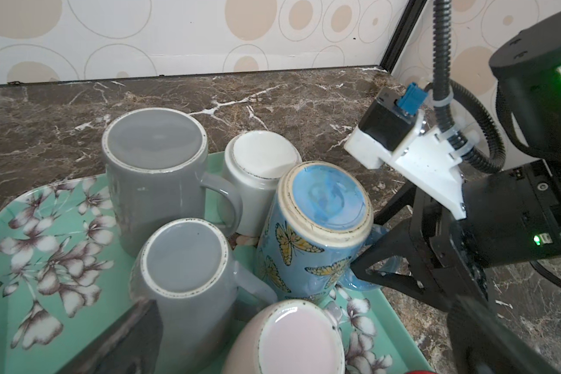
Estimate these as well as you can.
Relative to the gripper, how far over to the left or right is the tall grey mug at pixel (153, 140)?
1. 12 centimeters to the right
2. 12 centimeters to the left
2
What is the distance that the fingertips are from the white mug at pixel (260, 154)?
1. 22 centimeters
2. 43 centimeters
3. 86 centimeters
1
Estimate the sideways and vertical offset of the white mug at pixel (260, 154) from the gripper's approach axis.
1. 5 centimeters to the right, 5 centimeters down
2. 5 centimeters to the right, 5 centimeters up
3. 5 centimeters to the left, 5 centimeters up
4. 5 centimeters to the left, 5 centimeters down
4
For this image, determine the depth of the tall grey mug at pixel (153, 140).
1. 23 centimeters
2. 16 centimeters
1
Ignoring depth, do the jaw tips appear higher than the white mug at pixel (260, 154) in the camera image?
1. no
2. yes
1
